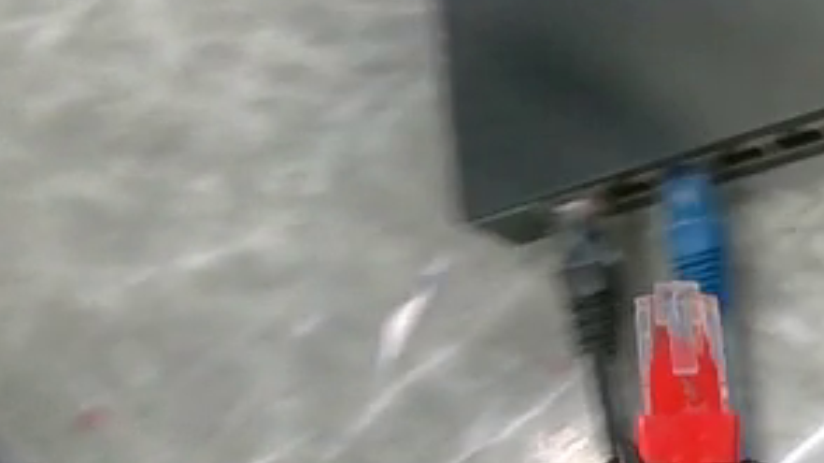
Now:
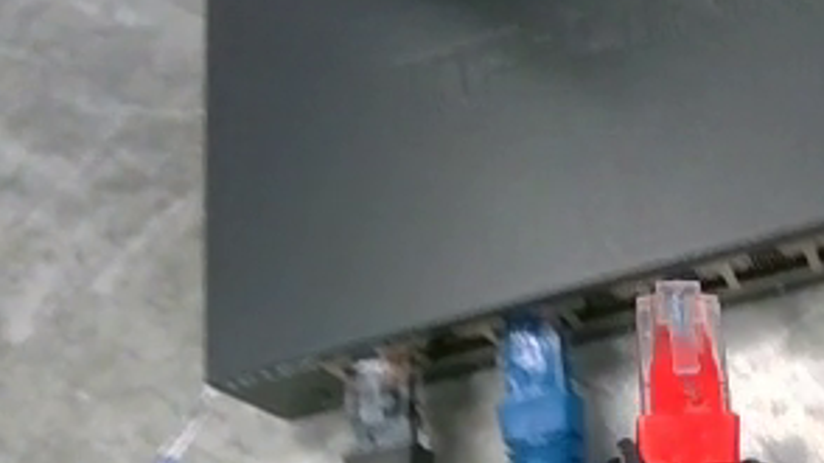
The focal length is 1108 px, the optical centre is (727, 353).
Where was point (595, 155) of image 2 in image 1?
[724, 40]
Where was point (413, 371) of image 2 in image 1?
[606, 205]
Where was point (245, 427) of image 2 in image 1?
[487, 251]
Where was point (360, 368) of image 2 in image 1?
[562, 210]
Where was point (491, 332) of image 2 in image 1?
[658, 177]
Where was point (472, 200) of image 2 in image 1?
[635, 79]
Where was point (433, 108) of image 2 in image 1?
[602, 7]
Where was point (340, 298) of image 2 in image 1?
[546, 157]
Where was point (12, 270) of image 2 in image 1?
[305, 139]
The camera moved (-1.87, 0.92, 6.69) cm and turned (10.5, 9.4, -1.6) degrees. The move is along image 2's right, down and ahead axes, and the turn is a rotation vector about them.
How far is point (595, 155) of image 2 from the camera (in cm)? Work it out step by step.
Same point in image 1: (724, 40)
Lens distortion: small
Without the rotation = (724, 40) rotated by (-10.5, -9.4, 1.6) degrees = (549, 246)
Disparity in y = 246 - 155 = 91 px
Pixels from centre = 246 - 353 = -107 px
Depth = (focal length · move down - pixels from centre · move ahead) / disparity = (1108 · 0.92 - (-107) · 6.69) / 91 = (1019.36 - (-715.83)) / 91 = 1735.19 / 91 = 19.1 cm
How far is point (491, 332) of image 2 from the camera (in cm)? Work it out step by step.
Same point in image 1: (658, 177)
Lens distortion: small
Without the rotation = (658, 177) rotated by (-10.5, -9.4, 1.6) degrees = (476, 376)
Disparity in y = 376 - 332 = 44 px
Pixels from centre = 376 - 353 = 23 px
Depth = (focal length · move down - pixels from centre · move ahead) / disparity = (1108 · 0.92 - 23 · 6.69) / 44 = (1019.36 - 153.87) / 44 = 865.49 / 44 = 19.7 cm
